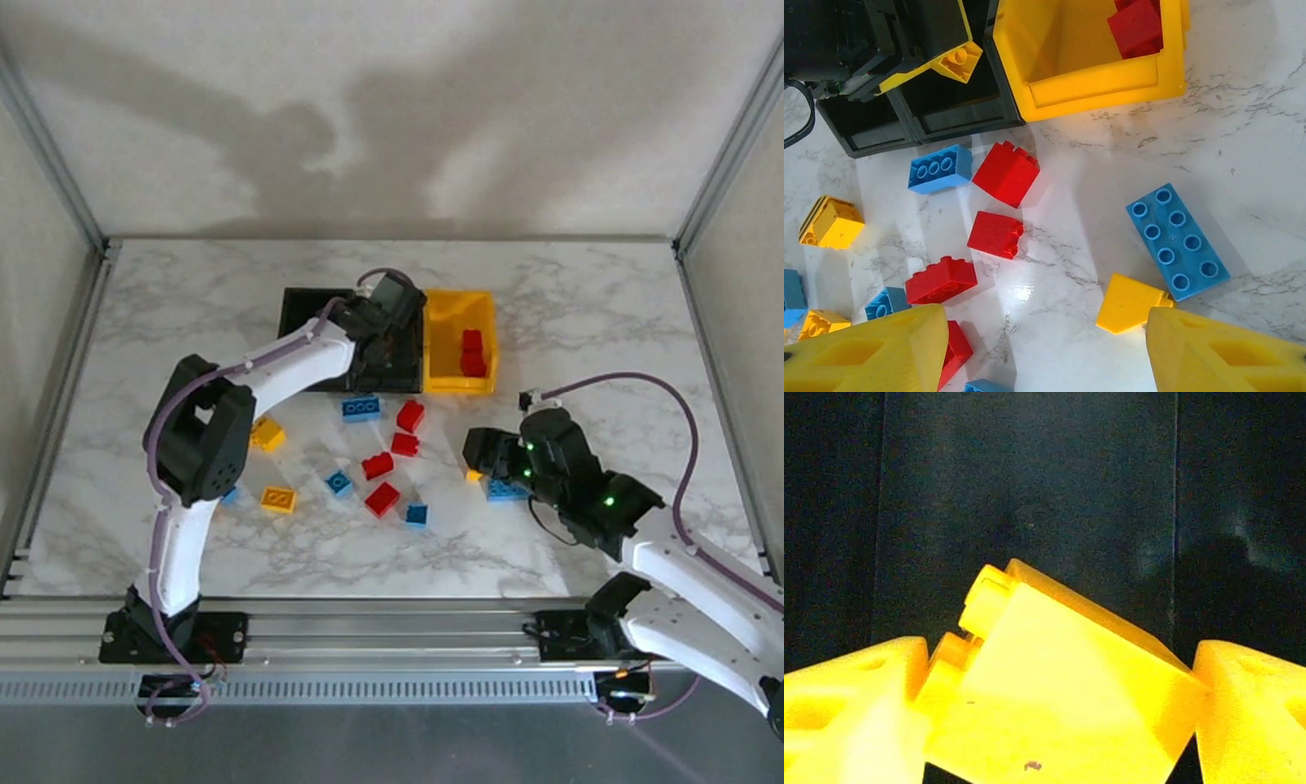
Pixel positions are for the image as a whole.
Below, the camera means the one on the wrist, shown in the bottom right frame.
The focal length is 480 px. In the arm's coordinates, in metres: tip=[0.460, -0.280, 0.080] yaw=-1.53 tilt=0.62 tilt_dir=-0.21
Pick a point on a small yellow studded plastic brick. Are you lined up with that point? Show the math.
Small yellow studded plastic brick: pixel (1072, 729)
Where the gripper would land if it went straight down: (1063, 667)
Error right in the image ≈ 0.000 m
Error up in the image ≈ -0.007 m
Image right, in the arm's axes = (cos(yaw), sin(yaw)) = (cos(-1.53), sin(-1.53)) = (0.041, -0.999)
Image up, in the arm's axes = (-sin(yaw), cos(yaw)) = (0.999, 0.041)
Move = error right × image right + error up × image up = 0.000 × (0.041, -0.999) + (-0.007) × (0.999, 0.041) = (-0.007, 0.000) m
Target = tip + move = (0.460, -0.280) + (-0.007, 0.000) = (0.453, -0.280) m
Length of the move = √((-0.007)² + 0.000²) = 0.007 m
Lined up (within 0.02 m)? 0.007 < 0.02, so yes
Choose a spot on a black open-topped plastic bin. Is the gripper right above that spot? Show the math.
Black open-topped plastic bin: pixel (1037, 470)
Where the gripper would land if it went straight down: (1063, 667)
Error right in the image ≈ 0.001 m
Error up in the image ≈ 0.050 m
Image right, in the arm's axes = (cos(yaw), sin(yaw)) = (cos(-1.53), sin(-1.53)) = (0.041, -0.999)
Image up, in the arm's axes = (-sin(yaw), cos(yaw)) = (0.999, 0.041)
Move = error right × image right + error up × image up = 0.001 × (0.041, -0.999) + 0.050 × (0.999, 0.041) = (0.050, 0.001) m
Target = tip + move = (0.460, -0.280) + (0.050, 0.001) = (0.510, -0.279) m
Length of the move = √(0.050² + 0.001²) = 0.050 m
Lined up (within 0.02 m)? 0.050 ≥ 0.02, so no
